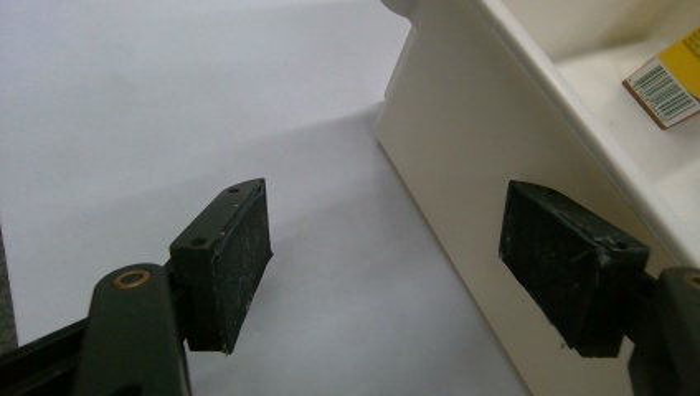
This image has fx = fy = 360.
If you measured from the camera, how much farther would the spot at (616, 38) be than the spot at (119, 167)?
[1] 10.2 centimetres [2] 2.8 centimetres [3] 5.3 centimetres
[1]
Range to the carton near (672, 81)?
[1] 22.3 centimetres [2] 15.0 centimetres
[1]
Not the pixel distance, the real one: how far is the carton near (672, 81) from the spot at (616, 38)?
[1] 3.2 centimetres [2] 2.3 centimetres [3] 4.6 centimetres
[3]
